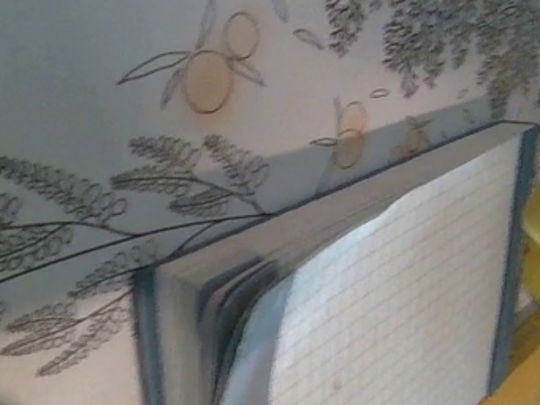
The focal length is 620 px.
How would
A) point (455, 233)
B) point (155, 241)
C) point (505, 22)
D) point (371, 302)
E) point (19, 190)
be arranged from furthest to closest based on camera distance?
point (505, 22) → point (455, 233) → point (371, 302) → point (155, 241) → point (19, 190)

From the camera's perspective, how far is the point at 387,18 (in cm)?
14.5

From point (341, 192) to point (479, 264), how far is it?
0.231 feet

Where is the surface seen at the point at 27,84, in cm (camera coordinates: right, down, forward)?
(-3.2, -1.6, 8.0)

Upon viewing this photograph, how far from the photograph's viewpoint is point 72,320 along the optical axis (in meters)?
0.093

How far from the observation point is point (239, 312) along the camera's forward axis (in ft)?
0.333

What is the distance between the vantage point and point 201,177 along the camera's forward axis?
0.109 m

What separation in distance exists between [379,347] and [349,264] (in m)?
0.031

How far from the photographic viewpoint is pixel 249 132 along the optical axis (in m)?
0.116

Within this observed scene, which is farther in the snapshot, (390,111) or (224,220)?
(390,111)

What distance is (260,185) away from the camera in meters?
0.122

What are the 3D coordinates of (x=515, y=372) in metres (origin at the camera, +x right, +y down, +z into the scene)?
(0.093, 0.066, 0.243)

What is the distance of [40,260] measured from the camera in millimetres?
87

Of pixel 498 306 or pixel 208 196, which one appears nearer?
pixel 208 196

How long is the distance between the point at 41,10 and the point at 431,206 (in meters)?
0.103

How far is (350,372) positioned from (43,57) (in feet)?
0.307

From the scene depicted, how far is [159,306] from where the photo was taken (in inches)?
4.18

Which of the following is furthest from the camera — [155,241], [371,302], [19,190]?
[371,302]

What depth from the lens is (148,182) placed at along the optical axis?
100 mm

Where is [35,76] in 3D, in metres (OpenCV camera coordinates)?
(-0.032, -0.017, 0.081)

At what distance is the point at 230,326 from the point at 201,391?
14 millimetres
